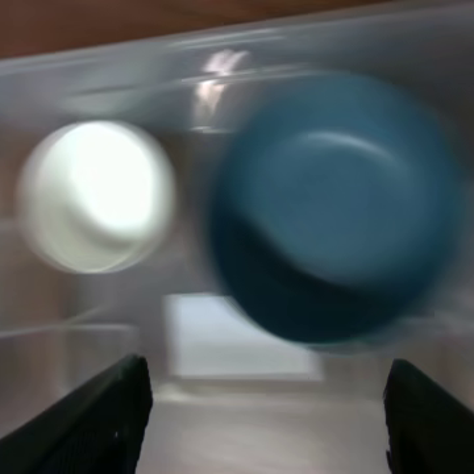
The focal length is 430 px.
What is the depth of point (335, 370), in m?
0.353
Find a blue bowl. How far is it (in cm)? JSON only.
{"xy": [337, 203], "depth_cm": 31.6}
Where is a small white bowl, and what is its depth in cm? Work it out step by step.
Location: (98, 183)
Edge pixels: (96, 121), (96, 271)
Size in the image = 271 - 121 = 150 px
Physical size: about 12.4 cm
Distance = focal length * physical size / size in the image = 430 * 12.4 / 150 = 35.5 cm
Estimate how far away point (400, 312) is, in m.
0.270
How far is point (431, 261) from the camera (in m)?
0.273
